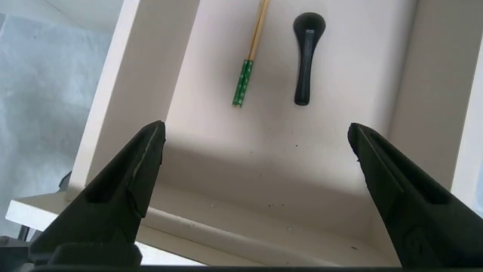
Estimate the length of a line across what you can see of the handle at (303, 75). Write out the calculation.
Actual size ≈ 11.3 cm
Endpoints: (301, 105), (307, 29)
Size in the image = sqrt((307 - 301)^2 + (105 - 29)^2) = 76 px
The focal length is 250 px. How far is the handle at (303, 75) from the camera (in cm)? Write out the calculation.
Depth = focal length * actual size / size in the image = 250 * 11.3 / 76 = 37.2 cm
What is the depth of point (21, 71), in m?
0.91
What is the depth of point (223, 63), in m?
0.40
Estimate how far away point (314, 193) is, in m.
0.36
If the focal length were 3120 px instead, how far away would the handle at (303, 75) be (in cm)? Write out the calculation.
Depth = focal length * actual size / size in the image = 3120 * 11.3 / 76 = 463.9 cm
